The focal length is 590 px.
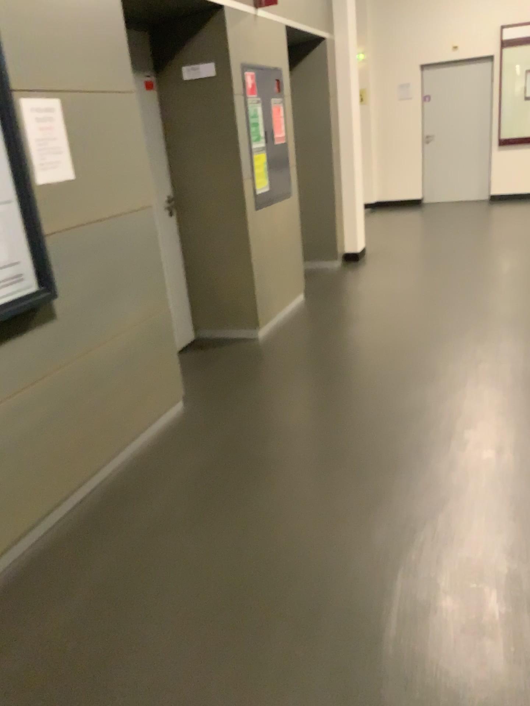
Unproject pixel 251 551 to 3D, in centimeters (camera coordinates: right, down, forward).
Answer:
(-4, 73, 209)

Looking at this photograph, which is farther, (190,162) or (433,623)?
(190,162)

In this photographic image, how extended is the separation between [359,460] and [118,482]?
1053 mm

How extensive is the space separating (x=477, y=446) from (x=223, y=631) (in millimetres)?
1395

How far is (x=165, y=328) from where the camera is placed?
119 inches

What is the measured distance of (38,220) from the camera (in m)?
2.20

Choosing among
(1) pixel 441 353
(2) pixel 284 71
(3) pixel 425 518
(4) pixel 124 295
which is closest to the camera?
(3) pixel 425 518

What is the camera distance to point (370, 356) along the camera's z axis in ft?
12.0

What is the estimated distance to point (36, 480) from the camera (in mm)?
2227

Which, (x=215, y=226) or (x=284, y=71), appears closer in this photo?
(x=215, y=226)

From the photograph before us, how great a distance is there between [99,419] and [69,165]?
41.8 inches

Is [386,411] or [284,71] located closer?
[386,411]

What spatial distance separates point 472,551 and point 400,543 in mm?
234

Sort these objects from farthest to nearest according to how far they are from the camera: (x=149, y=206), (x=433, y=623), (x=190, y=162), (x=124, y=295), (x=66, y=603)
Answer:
(x=190, y=162)
(x=149, y=206)
(x=124, y=295)
(x=66, y=603)
(x=433, y=623)

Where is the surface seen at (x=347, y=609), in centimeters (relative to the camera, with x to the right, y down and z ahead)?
(25, 80, 179)

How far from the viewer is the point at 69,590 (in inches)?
78.7

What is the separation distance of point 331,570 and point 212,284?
254cm

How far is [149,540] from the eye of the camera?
2199 mm

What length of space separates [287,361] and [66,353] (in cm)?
167

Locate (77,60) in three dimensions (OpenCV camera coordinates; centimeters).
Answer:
(-74, -113, 235)

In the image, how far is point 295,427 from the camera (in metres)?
2.93

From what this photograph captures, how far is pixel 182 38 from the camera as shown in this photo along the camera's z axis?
361 cm

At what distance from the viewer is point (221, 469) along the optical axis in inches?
104
